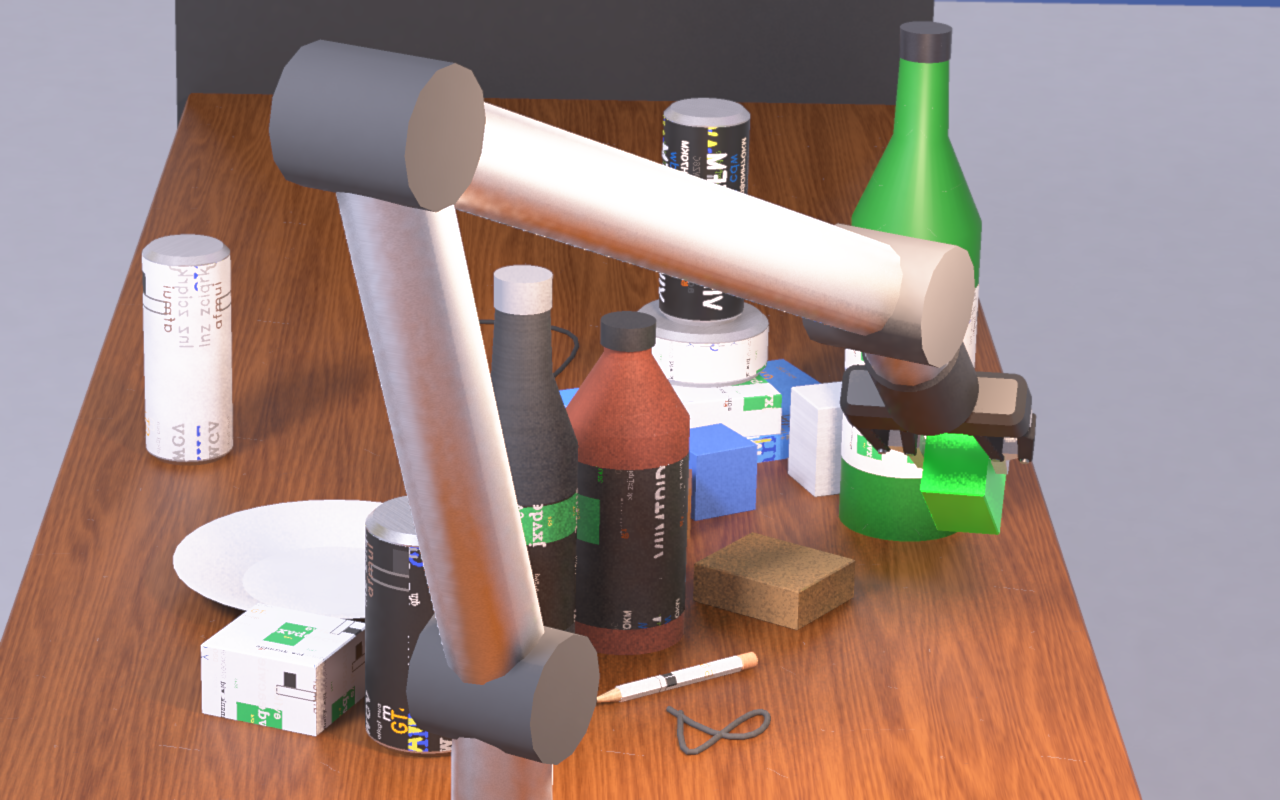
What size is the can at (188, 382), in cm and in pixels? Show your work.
True size: about 14.0 cm
Edges: (185, 235), (190, 464)
Size in the image = sqrt((190 - 185)^2 + (464 - 235)^2) = 229 px
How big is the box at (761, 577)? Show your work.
True size: about 8.5 cm
Edges: (700, 561), (846, 600)
Size in the image = sqrt((846 - 700)^2 + (600 - 561)^2) = 151 px
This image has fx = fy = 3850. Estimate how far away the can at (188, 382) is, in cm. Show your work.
Distance = focal length * true size / size in the image = 3850 * 14.0 / 229 = 235.4 cm
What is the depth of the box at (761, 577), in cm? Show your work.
Distance = focal length * true size / size in the image = 3850 * 8.5 / 151 = 216.7 cm
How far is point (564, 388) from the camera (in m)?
2.504
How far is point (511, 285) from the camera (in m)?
1.967
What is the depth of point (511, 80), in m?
3.166
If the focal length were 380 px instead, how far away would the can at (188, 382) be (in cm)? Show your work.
Distance = focal length * true size / size in the image = 380 * 14.0 / 229 = 23.2 cm
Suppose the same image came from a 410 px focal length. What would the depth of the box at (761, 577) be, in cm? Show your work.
Distance = focal length * true size / size in the image = 410 * 8.5 / 151 = 23.1 cm
